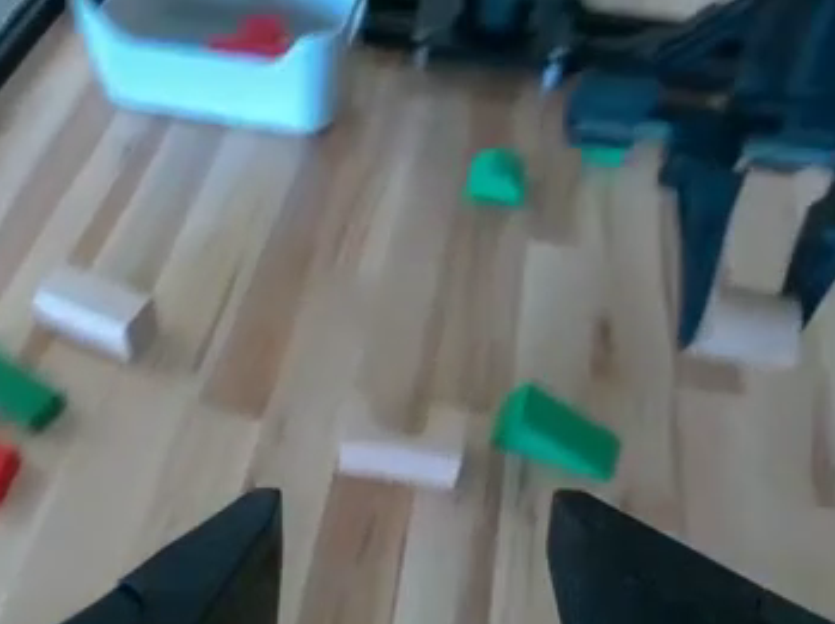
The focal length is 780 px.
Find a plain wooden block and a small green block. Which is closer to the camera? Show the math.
Plain wooden block: pixel (89, 304), depth ~ 43.2 cm
Small green block: pixel (498, 180), depth ~ 52.7 cm
Depths: 43.2 < 52.7
Closer: plain wooden block
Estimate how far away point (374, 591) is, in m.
0.37
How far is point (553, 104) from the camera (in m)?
0.60
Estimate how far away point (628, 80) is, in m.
0.30
